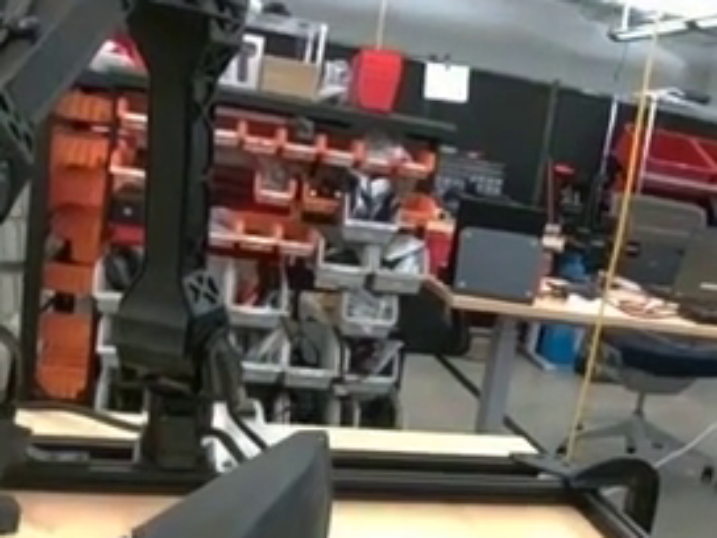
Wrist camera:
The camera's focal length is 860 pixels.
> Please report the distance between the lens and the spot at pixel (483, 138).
4.88 meters
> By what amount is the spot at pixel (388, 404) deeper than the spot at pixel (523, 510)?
1.72 meters
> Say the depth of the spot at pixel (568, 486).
0.77 meters
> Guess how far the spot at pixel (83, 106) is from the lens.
2.51 meters
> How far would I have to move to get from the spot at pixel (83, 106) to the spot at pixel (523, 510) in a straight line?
2.10 meters
